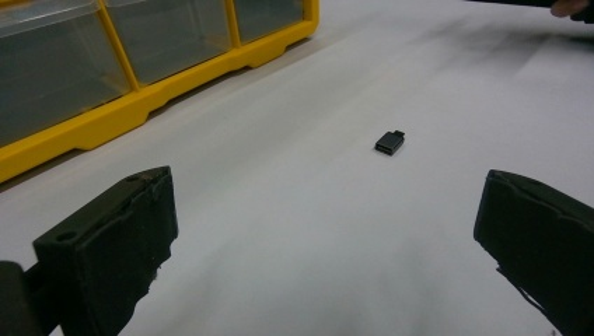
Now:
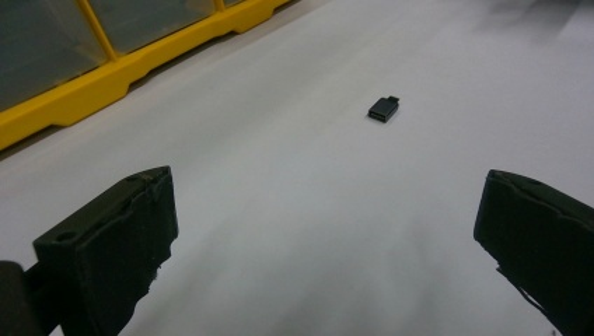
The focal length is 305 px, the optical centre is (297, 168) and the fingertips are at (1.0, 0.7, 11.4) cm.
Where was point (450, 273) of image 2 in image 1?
[448, 295]
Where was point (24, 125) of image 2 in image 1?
[51, 147]
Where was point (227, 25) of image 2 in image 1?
[242, 61]
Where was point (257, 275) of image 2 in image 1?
[258, 295]
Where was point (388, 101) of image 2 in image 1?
[394, 135]
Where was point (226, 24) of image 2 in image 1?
[241, 60]
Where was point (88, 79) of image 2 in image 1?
[112, 107]
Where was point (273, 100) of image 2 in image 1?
[284, 131]
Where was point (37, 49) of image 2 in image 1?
[68, 79]
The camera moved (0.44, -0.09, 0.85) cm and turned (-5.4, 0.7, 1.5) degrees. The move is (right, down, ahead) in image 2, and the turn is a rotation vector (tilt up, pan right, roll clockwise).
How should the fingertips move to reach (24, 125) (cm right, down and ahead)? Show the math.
Match in image 1: (51, 147)
Lens distortion: small
Without the rotation = (51, 147) rotated by (5.4, -0.7, -1.5) degrees = (41, 124)
Parallax in x = 41 - 24 = 17 px
Pixels from centre = 41 - 297 = -256 px
Depth = (focal length * move right - pixels from centre * move ahead) / parallax = (305 * 0.44 - (-256) * 0.85) / 17 = (134.2 - (-217.6)) / 17 = 351.8 / 17 = 20.7 cm
Right of the camera ≈ -18.7 cm
Down from the camera ≈ -3.0 cm
From the fingertips = (right, down, depth) - fingertips = (-18.7, -3.0, 20.7) - (1.0, 0.7, 11.4) = (-19.7, -3.7, 9.3) cm
Between the fingers? no
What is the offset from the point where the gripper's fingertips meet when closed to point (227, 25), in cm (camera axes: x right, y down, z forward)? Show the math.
Match in image 1: (242, 61)
Lens distortion: small
Without the rotation = (242, 61) rotated by (5.4, -0.7, -1.5) degrees = (233, 29)
Parallax in x = 233 - 227 = 6 px, too small to triangulate
Estimated depth ≈ 31.4 cm
Right of the camera = (x - centre x) * depth / focal length = (227 - 297) * 31.4 / 305 = -7.2 cm
Down from the camera = (y - centre y) * depth / focal length = (25 - 168) * 31.4 / 305 = -14.7 cm
From the fingertips = (right, down, depth) - fingertips = (-7.2, -14.7, 31.4) - (1.0, 0.7, 11.4) = (-8.2, -15.4, 20.0) cm
Between the fingers? no
